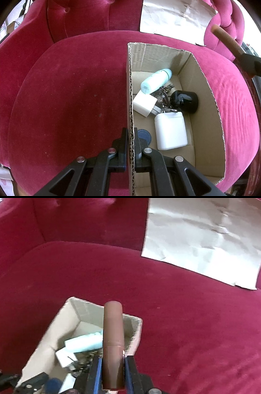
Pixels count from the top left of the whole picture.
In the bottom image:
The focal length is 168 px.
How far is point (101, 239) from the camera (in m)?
0.449
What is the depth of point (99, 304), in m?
0.328
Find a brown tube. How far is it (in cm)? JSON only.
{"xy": [112, 343], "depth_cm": 12.0}
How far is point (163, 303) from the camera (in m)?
0.313
